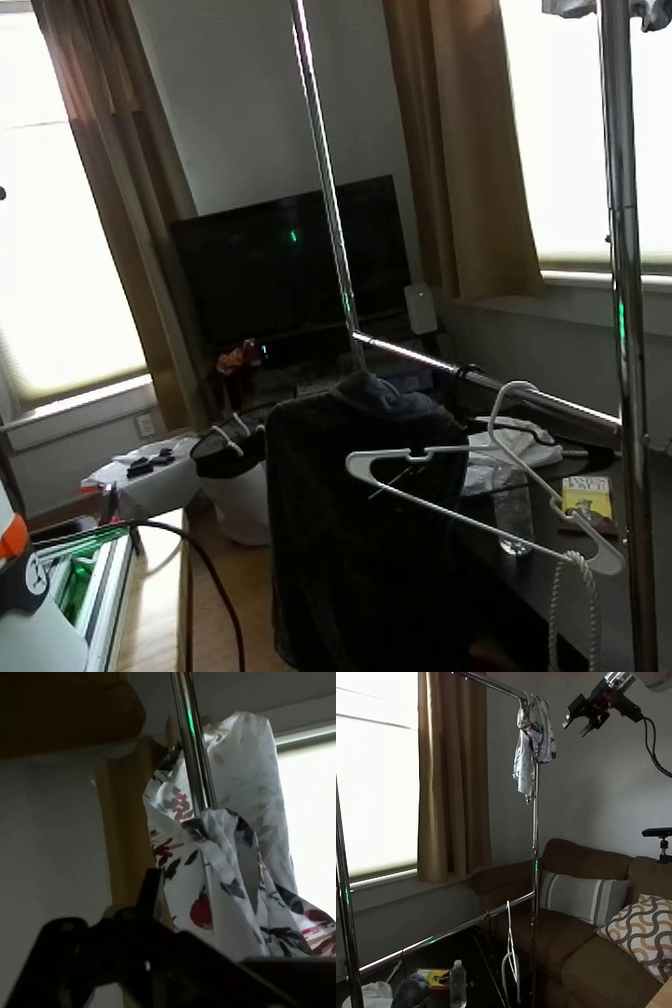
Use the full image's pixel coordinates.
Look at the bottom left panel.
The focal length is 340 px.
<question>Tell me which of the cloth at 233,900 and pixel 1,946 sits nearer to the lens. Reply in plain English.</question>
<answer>The cloth at 233,900, I think.</answer>
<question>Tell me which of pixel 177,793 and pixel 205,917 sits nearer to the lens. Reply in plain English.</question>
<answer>Pixel 205,917, I think.</answer>
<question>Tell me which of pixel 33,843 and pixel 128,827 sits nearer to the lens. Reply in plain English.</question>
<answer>Pixel 128,827, I think.</answer>
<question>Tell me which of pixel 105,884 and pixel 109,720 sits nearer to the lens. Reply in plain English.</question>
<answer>Pixel 109,720, I think.</answer>
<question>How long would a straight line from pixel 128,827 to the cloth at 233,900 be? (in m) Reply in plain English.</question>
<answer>I get 1.05 meters.</answer>
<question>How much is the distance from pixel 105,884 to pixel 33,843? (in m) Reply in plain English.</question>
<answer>I'd say 0.40 meters.</answer>
